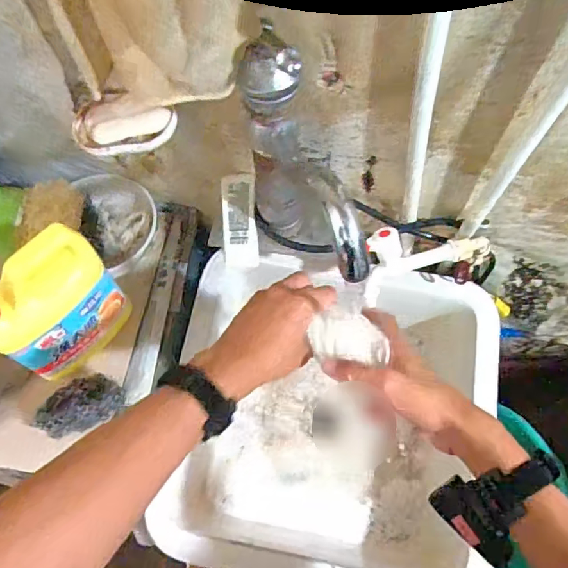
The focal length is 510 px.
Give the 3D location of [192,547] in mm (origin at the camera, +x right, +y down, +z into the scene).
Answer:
(-111, 319, 617)

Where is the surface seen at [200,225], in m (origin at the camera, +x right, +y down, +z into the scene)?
(-0.129, -0.091, 0.795)

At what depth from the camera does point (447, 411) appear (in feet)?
1.328

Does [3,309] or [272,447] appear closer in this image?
[3,309]

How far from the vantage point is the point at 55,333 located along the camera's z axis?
569 millimetres

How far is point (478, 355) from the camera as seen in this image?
73.9 cm

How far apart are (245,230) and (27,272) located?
0.253 m

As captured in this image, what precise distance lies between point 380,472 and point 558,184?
1.648ft

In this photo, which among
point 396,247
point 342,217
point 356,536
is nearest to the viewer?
point 342,217

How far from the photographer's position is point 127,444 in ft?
1.133

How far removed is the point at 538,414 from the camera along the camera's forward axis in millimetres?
1213

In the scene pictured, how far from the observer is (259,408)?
862 millimetres

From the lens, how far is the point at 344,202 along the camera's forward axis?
0.373m

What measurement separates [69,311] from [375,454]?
514mm

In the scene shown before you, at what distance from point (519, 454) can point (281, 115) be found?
0.346m

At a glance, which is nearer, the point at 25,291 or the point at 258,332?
the point at 258,332

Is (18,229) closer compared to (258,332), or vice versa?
(258,332)

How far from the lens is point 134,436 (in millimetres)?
350

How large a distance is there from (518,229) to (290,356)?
0.428 meters

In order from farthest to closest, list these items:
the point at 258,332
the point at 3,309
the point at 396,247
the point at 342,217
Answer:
the point at 396,247, the point at 3,309, the point at 258,332, the point at 342,217

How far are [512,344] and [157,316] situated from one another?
879 millimetres

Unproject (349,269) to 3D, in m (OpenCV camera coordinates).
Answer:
(0.049, -0.011, 0.382)

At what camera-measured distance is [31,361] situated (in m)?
0.574
